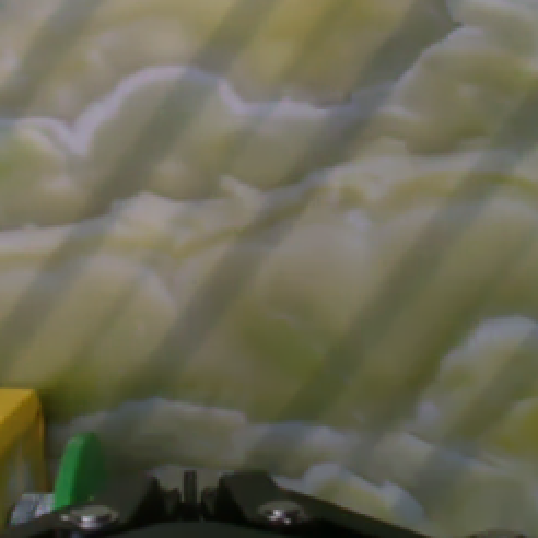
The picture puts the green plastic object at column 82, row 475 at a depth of 9in.
